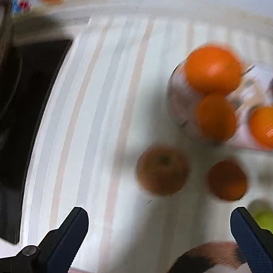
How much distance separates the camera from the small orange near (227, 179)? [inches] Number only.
8.7

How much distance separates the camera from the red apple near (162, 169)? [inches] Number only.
8.4

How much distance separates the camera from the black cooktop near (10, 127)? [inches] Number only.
11.0

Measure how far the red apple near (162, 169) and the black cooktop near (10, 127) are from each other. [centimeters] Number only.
27.9

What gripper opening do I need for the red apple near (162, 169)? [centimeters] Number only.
6.0

